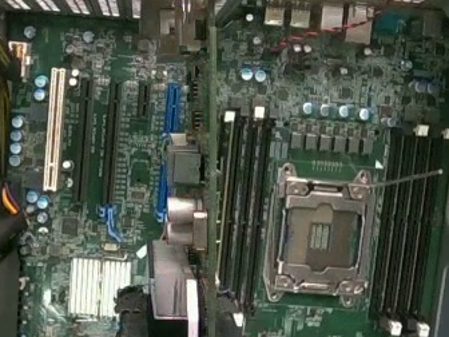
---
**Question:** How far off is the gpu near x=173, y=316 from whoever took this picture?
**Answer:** 4.9 inches

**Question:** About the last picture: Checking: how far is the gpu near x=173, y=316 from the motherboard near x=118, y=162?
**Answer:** 10.2 inches

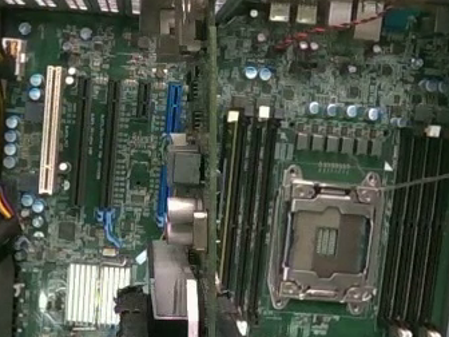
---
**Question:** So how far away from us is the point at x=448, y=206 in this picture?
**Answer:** 15.7 inches

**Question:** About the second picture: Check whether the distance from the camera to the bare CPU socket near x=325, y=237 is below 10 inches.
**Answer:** No

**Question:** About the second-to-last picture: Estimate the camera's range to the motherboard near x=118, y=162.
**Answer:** 14.7 inches

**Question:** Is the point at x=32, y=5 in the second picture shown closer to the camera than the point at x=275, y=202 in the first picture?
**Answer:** Yes

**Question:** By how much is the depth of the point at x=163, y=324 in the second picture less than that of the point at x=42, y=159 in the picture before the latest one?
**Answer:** 9.4 inches

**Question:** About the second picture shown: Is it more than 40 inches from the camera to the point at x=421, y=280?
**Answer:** No

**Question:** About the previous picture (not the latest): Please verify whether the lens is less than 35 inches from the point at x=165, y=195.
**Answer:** Yes

